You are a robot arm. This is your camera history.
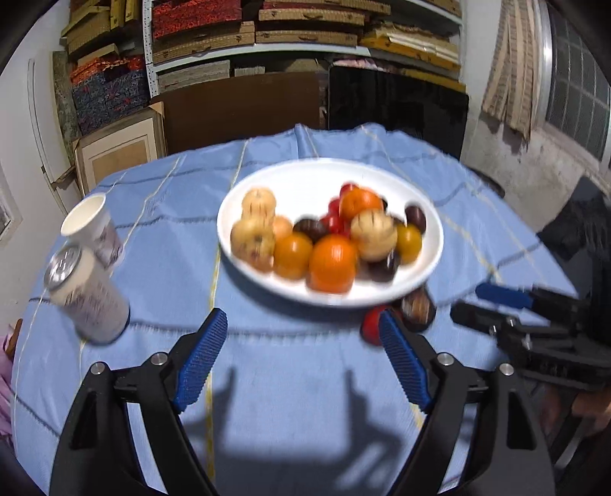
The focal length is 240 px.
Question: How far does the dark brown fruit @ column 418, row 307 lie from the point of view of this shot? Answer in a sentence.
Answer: The dark brown fruit @ column 418, row 307 is at a depth of 7.1 in.

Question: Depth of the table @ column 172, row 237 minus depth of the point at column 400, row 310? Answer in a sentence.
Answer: How much farther the table @ column 172, row 237 is than the point at column 400, row 310 from the camera: 3.5 in.

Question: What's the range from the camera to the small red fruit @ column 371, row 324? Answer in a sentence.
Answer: The photo places the small red fruit @ column 371, row 324 at a depth of 6.7 in.

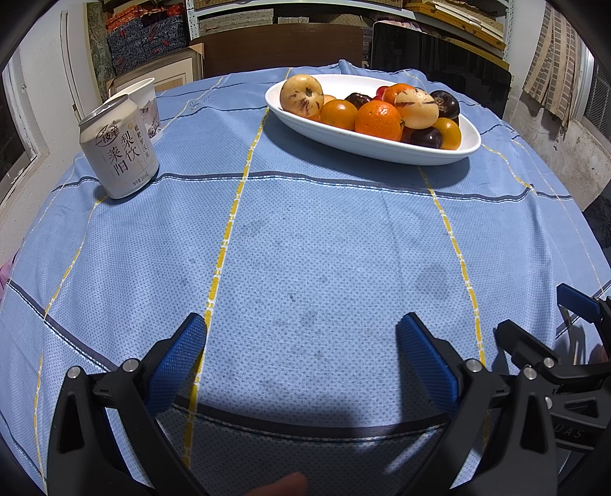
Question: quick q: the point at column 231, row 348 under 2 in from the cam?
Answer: No

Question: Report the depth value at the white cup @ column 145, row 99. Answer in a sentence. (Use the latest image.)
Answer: From where the picture was taken, the white cup @ column 145, row 99 is about 7.3 in away.

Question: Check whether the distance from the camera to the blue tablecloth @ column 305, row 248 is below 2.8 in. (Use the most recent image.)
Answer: No

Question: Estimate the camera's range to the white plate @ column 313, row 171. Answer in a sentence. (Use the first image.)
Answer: The camera depth at the white plate @ column 313, row 171 is 13.5 in.

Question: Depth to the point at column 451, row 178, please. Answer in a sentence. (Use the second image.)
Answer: The point at column 451, row 178 has a depth from the camera of 7.4 in.

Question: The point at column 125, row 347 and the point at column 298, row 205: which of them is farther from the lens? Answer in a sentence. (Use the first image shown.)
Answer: Of the two, the point at column 125, row 347 and the point at column 298, row 205, the farther is the point at column 298, row 205.

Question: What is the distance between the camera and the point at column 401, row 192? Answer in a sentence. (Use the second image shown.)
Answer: The range from the camera to the point at column 401, row 192 is 6.7 in.

